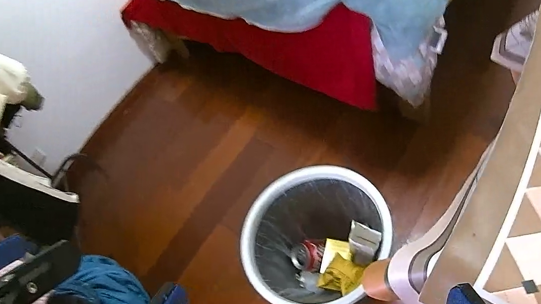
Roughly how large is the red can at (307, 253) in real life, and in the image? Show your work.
Physical size ≈ 6.3 cm
Edge pixels: (307, 270), (308, 239)
Size in pixels = sqrt((308 - 307)^2 + (270 - 239)^2) = 31 px
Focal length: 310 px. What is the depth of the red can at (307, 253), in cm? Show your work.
Depth = focal length * physical size / size in pixels = 310 * 6.3 / 31 = 63.0 cm
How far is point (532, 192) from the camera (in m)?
0.257
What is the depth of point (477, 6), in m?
1.104
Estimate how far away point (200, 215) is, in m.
0.934
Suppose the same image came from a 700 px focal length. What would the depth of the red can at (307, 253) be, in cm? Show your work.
Depth = focal length * physical size / size in pixels = 700 * 6.3 / 31 = 142.3 cm
